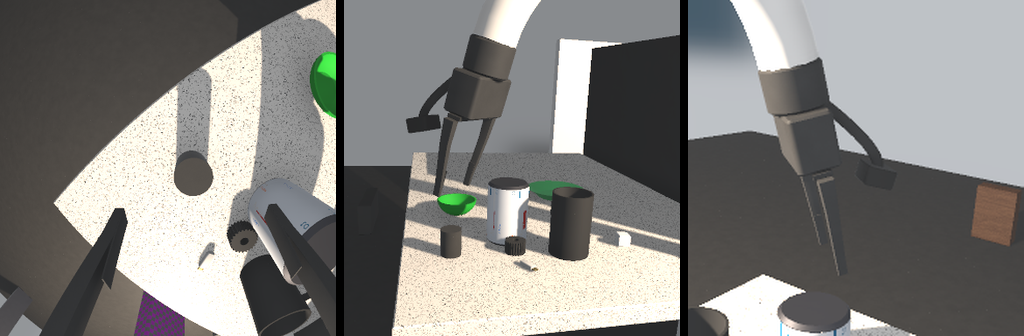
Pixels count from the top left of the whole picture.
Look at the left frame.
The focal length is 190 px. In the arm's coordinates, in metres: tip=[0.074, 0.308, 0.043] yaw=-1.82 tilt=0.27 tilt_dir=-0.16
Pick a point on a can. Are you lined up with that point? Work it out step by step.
Can: at (305, 218)
Where the gripper would land: (192, 179)
Gap right in the image ~ 0.085 m
Gap up in the image ~ -0.020 m
Image right, in the arm's axes = (cos(yaw), sin(yaw)) = (cos(-1.82), sin(-1.82)) = (-0.247, -0.969)
Image up, in the arm's axes = (-sin(yaw), cos(yaw)) = (0.969, -0.247)
Move = gap right * image right + gap up * image up = 0.085 * (-0.247, -0.969) + (-0.020) * (0.969, -0.247) = (-0.040, -0.077) m
Goal = tip + move = (0.074, 0.308) + (-0.040, -0.077) = (0.034, 0.231) m
Distance to move = sqrt((-0.040)**2 + (-0.077)**2) = 0.087 m
Lined up (within 0.02 m)? 0.087 >= 0.02, so no
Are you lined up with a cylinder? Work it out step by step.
Cylinder: at (192, 173)
Where the gripper would land: (192, 179)
Gap right in the image ~ 0.000 m
Gap up in the image ~ 0.005 m
Image right, in the arm's axes = (cos(yaw), sin(yaw)) = (cos(-1.82), sin(-1.82)) = (-0.247, -0.969)
Image up, in the arm's axes = (-sin(yaw), cos(yaw)) = (0.969, -0.247)
Move = gap right * image right + gap up * image up = 0.000 * (-0.247, -0.969) + 0.005 * (0.969, -0.247) = (0.005, -0.001) m
Goal = tip + move = (0.074, 0.308) + (0.005, -0.001) = (0.079, 0.307) m
Distance to move = sqrt(0.005**2 + (-0.001)**2) = 0.005 m
Lined up (within 0.02 m)? 0.005 < 0.02, so yes
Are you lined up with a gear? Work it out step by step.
Gear: at (240, 233)
Where the gripper would land: (192, 179)
Gap right in the image ~ 0.057 m
Gap up in the image ~ -0.074 m
Image right, in the arm's axes = (cos(yaw), sin(yaw)) = (cos(-1.82), sin(-1.82)) = (-0.247, -0.969)
Image up, in the arm's axes = (-sin(yaw), cos(yaw)) = (0.969, -0.247)
Move = gap right * image right + gap up * image up = 0.057 * (-0.247, -0.969) + (-0.074) * (0.969, -0.247) = (-0.086, -0.037) m
Goal = tip + move = (0.074, 0.308) + (-0.086, -0.037) = (-0.012, 0.271) m
Distance to move = sqrt((-0.086)**2 + (-0.037)**2) = 0.094 m
Lined up (within 0.02 m)? 0.094 >= 0.02, so no
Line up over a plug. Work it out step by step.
Plug: at (205, 260)
Where the gripper would land: (192, 179)
Gap right in the image ~ 0.021 m
Gap up in the image ~ -0.126 m
Image right, in the arm's axes = (cos(yaw), sin(yaw)) = (cos(-1.82), sin(-1.82)) = (-0.247, -0.969)
Image up, in the arm's axes = (-sin(yaw), cos(yaw)) = (0.969, -0.247)
Move = gap right * image right + gap up * image up = 0.021 * (-0.247, -0.969) + (-0.126) * (0.969, -0.247) = (-0.127, 0.011) m
Goal = tip + move = (0.074, 0.308) + (-0.127, 0.011) = (-0.053, 0.319) m
Distance to move = sqrt((-0.127)**2 + 0.011**2) = 0.127 m
Lined up before moving (within 0.02 m)? 0.127 >= 0.02, so no
